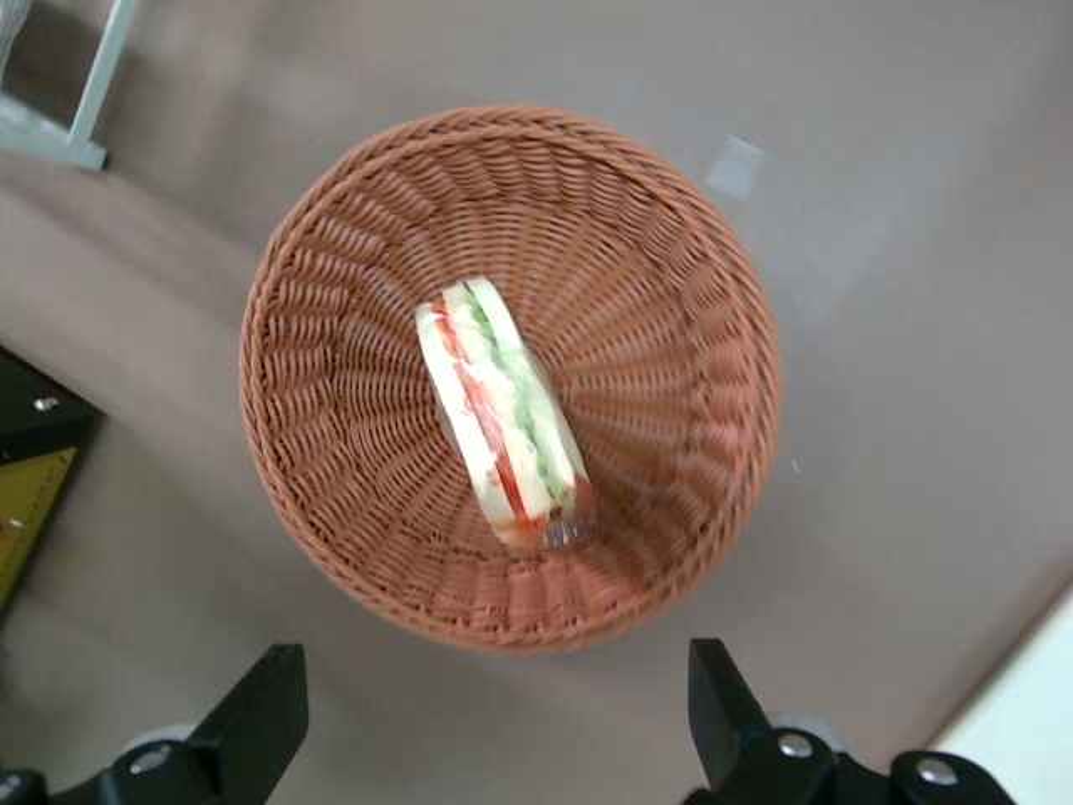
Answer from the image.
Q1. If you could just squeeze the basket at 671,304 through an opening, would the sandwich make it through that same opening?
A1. yes

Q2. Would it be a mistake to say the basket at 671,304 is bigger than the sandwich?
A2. no

